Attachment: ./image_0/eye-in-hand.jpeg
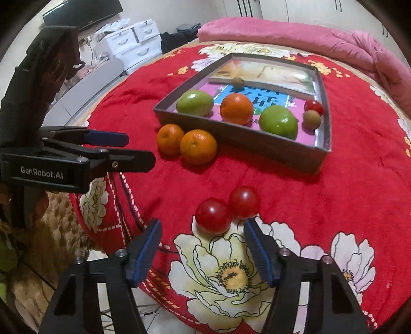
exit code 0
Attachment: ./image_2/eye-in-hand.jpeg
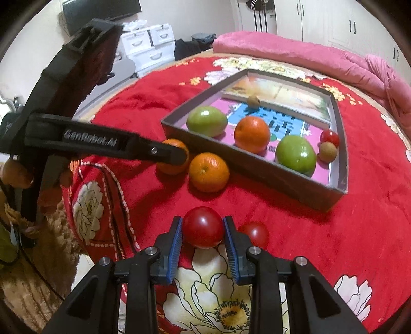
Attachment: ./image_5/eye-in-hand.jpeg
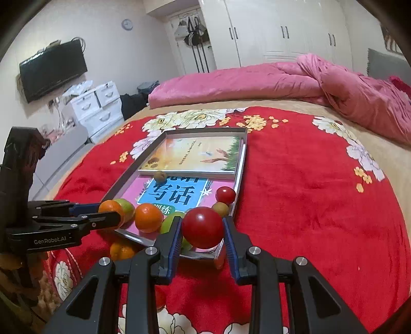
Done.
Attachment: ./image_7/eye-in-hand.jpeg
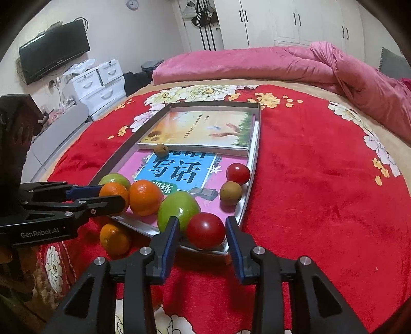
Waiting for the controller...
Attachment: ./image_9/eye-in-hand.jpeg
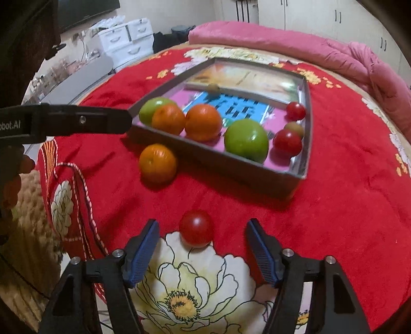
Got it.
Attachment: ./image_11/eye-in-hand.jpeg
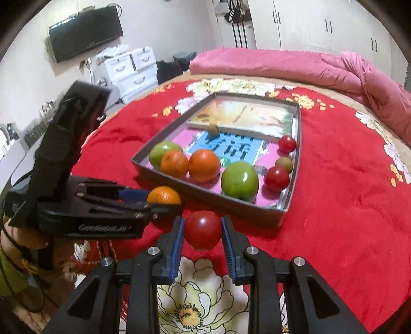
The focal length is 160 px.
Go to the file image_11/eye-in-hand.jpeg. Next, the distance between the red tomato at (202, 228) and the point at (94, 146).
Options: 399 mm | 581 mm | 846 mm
399 mm
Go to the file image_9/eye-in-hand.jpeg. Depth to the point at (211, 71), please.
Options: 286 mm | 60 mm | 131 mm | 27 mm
286 mm
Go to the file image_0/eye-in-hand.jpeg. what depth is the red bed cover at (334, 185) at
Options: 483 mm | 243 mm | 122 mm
122 mm
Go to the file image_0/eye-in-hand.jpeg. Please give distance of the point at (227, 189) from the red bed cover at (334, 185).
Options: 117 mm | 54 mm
117 mm
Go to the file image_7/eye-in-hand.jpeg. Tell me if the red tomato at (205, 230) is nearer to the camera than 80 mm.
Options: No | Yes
No
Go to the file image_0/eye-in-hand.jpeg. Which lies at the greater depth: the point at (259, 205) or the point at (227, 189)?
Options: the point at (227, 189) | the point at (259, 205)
the point at (227, 189)
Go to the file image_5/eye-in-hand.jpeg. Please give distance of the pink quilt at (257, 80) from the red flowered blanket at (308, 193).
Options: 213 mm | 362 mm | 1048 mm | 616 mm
616 mm
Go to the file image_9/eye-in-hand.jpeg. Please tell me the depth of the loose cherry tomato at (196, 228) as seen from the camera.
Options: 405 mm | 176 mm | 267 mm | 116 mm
116 mm
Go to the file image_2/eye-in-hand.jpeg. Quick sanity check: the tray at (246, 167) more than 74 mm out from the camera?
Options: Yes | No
Yes
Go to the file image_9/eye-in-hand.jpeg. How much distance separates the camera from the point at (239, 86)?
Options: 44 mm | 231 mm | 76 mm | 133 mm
231 mm
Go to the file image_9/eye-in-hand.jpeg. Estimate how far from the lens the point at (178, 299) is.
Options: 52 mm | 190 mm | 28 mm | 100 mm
100 mm
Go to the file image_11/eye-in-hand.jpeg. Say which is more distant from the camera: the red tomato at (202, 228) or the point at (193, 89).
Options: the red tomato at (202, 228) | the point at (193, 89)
the point at (193, 89)
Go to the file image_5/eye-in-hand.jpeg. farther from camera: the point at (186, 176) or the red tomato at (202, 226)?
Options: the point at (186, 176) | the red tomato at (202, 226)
the point at (186, 176)
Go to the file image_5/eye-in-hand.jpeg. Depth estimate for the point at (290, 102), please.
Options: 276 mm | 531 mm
531 mm
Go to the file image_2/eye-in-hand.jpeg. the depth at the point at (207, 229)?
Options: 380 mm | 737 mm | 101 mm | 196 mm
101 mm
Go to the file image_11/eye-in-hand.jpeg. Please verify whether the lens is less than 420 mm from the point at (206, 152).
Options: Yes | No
Yes
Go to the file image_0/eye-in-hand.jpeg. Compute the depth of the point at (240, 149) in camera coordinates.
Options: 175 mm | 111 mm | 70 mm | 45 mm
175 mm
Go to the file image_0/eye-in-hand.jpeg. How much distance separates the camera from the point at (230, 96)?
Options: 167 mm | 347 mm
167 mm
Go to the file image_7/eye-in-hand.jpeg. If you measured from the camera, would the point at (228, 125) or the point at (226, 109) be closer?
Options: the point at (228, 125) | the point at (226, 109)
the point at (228, 125)
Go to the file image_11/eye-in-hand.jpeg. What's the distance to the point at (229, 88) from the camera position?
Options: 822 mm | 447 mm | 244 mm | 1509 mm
447 mm
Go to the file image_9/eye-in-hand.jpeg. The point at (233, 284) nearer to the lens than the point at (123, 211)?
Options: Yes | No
Yes
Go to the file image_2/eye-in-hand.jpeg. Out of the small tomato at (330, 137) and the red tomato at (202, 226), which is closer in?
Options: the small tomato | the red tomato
the red tomato
